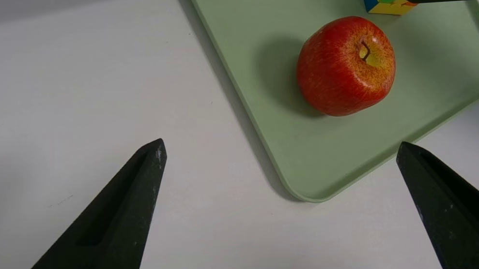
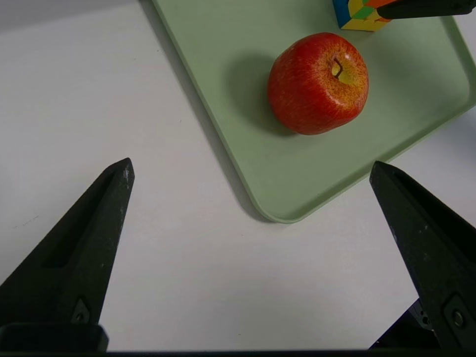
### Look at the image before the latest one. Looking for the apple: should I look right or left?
right

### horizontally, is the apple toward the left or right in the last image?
right

